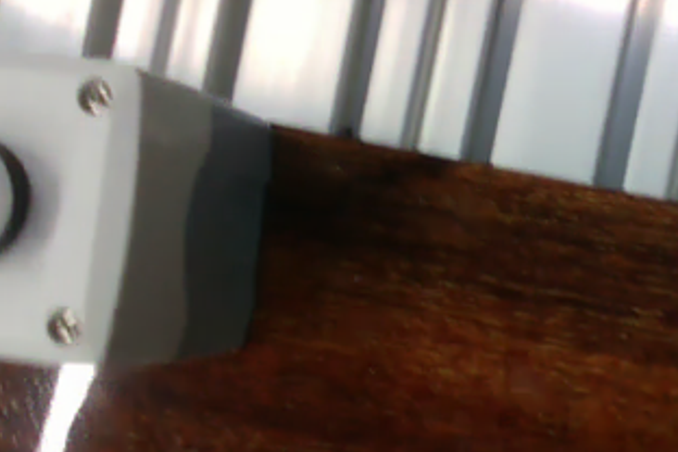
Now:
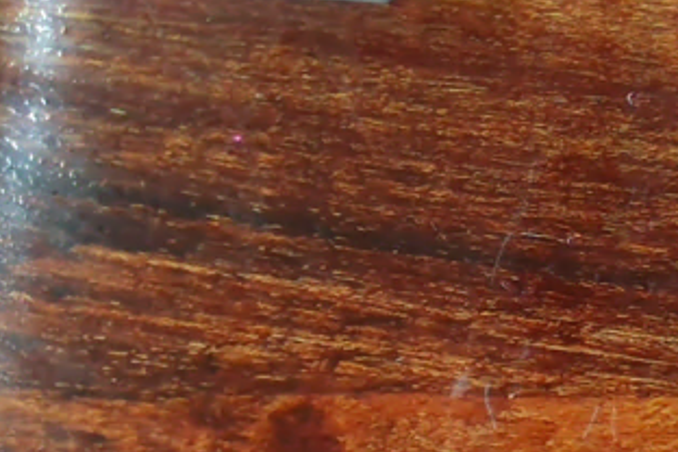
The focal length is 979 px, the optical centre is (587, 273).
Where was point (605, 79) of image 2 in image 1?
out of view
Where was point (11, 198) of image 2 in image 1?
out of view
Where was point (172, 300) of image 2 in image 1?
out of view
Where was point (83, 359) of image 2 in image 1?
out of view
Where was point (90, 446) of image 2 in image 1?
out of view
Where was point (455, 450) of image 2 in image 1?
out of view
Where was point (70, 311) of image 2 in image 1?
out of view
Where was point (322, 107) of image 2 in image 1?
out of view
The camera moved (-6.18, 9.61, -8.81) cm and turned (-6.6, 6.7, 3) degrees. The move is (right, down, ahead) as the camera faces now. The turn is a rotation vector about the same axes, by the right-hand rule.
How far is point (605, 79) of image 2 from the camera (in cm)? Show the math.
In image 1: out of view, so can't triangulate
Depth ≈ 37.1 cm
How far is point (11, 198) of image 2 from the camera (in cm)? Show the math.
In image 1: out of view, so can't triangulate
Depth ≈ 36.7 cm
